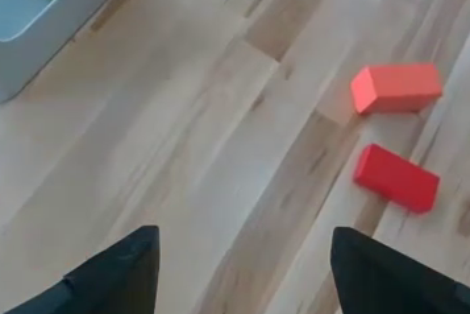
[request] Suppose the image is cut down the middle and the two halves trade places. Would the orange block located at (394, 89) then sit in the left-hand half?
[reply] Yes.
[request] Should a planner that only sees the right half of the picture be able to grasp the orange block located at (394, 89)?
[reply] Yes.
[request] From the camera's view, is it false that the red block located at (403, 182) is to the right of the gripper?
[reply] No.
